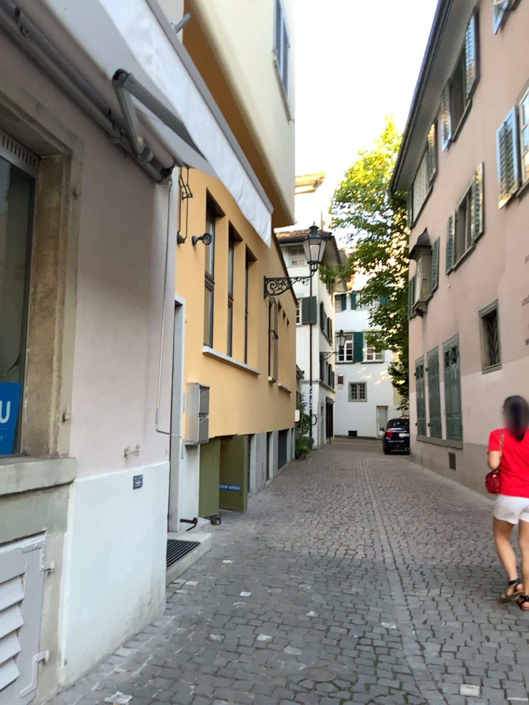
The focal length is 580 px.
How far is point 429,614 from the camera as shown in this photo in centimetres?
416

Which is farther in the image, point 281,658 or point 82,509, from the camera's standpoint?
point 281,658

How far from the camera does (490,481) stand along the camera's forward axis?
425 cm

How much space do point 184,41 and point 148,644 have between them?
3.09 metres

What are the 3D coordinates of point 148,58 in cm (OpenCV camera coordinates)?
(-34, -86, 174)

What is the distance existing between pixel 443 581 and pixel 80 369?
3.64m

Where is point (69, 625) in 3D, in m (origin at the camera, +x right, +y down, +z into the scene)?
(-0.94, 1.35, 2.82)

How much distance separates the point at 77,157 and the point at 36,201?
31cm

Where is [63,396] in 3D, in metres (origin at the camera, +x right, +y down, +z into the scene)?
(-0.98, 0.25, 2.85)

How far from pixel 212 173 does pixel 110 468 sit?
175 centimetres

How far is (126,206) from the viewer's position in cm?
360

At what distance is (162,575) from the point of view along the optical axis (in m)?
4.12

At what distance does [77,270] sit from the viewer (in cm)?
296

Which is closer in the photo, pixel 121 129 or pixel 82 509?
pixel 82 509

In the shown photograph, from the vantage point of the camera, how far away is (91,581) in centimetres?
304

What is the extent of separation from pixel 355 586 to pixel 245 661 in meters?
1.71

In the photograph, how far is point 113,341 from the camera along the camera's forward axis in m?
3.34

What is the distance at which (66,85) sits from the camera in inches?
112

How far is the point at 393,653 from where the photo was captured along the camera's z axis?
137 inches

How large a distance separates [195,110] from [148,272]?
174 cm
